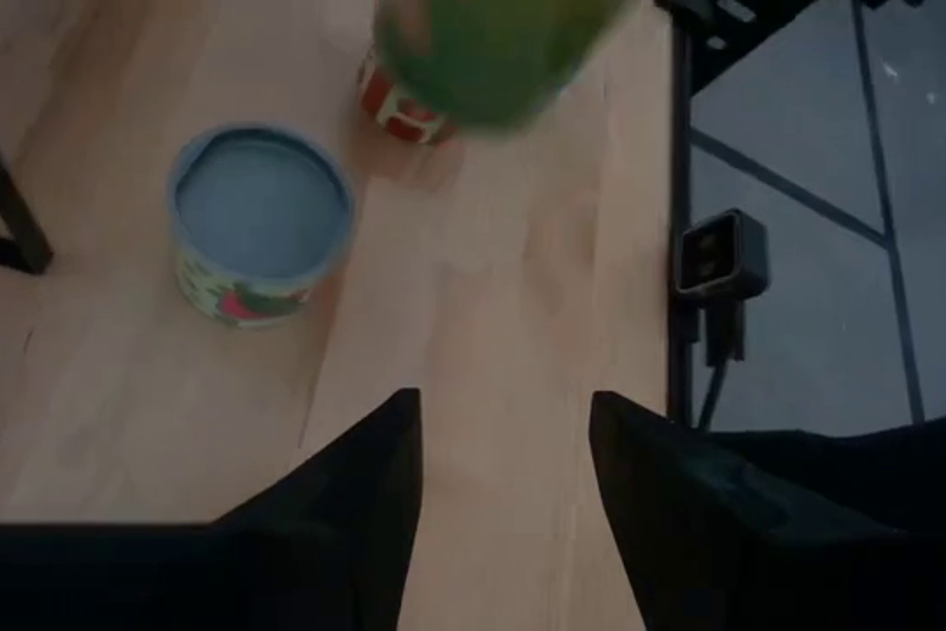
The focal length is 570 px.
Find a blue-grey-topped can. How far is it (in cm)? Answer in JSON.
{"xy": [258, 190], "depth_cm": 20.9}
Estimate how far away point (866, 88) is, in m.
2.498
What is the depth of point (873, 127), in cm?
242.1
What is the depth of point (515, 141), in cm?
33.8
